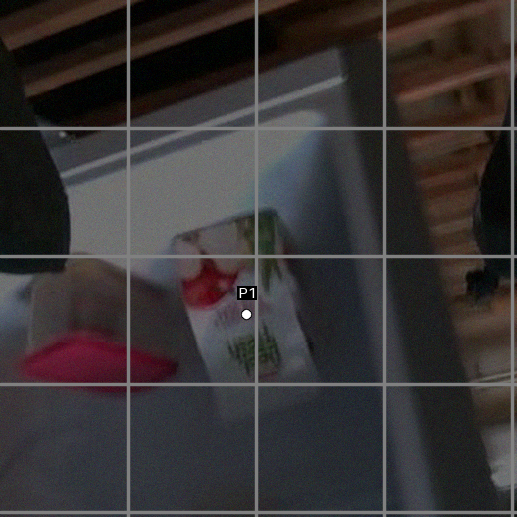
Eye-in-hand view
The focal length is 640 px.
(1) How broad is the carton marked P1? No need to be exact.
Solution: 7 cm
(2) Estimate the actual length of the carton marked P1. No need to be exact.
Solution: 13 cm
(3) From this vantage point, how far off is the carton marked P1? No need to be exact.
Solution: 40 cm
